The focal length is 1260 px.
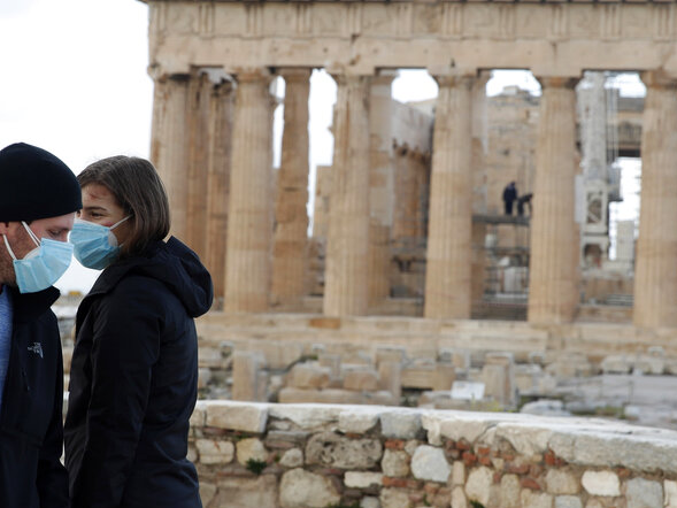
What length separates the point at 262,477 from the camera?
8654mm

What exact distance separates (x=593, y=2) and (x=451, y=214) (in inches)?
247

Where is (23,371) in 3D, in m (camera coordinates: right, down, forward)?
(-0.90, 0.34, 3.61)

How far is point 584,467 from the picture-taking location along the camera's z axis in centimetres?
776

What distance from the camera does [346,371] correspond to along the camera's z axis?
2017cm

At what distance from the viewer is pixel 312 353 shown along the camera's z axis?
27.3 meters

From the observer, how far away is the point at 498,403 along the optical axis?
17890 mm

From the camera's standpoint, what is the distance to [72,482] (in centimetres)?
400

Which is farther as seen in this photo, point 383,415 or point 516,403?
point 516,403

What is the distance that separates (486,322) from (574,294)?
94.6 inches

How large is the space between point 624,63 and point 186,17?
1119cm

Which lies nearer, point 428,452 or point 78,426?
point 78,426

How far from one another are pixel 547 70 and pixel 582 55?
0.92 m

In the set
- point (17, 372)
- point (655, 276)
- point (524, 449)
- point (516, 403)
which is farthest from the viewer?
point (655, 276)

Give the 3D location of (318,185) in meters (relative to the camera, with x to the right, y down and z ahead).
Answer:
(-0.70, -2.44, 44.97)

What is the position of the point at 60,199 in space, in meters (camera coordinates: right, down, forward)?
(-0.81, -0.16, 3.68)

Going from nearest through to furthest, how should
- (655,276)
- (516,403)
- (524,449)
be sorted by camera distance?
(524,449) → (516,403) → (655,276)

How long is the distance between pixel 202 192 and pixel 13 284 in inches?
1231

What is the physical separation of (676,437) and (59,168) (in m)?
5.55

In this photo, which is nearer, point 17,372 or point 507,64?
point 17,372

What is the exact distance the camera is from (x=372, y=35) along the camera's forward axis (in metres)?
31.7

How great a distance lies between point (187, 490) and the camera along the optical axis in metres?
4.14

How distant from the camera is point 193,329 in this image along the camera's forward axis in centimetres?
449
